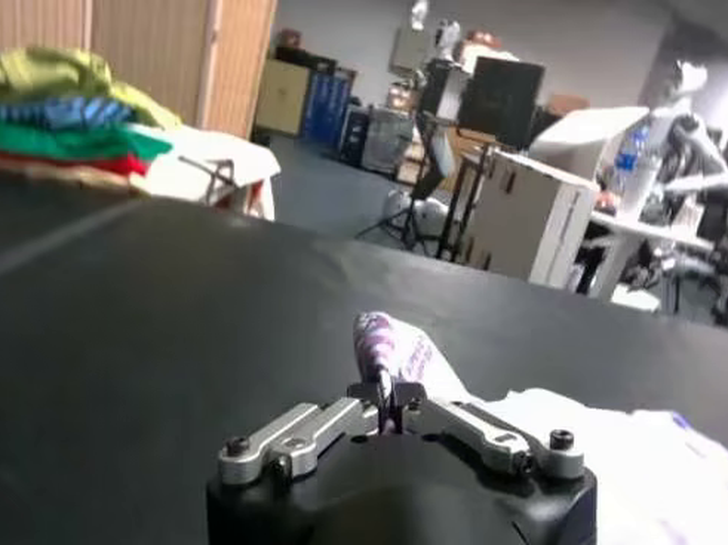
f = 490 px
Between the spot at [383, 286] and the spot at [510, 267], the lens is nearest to the spot at [383, 286].
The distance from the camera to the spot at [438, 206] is 3.9 meters.
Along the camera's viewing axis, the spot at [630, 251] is 1.5 meters out.
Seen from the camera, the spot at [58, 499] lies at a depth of 0.2 meters.
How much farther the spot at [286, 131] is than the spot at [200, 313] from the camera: 6.3 meters.
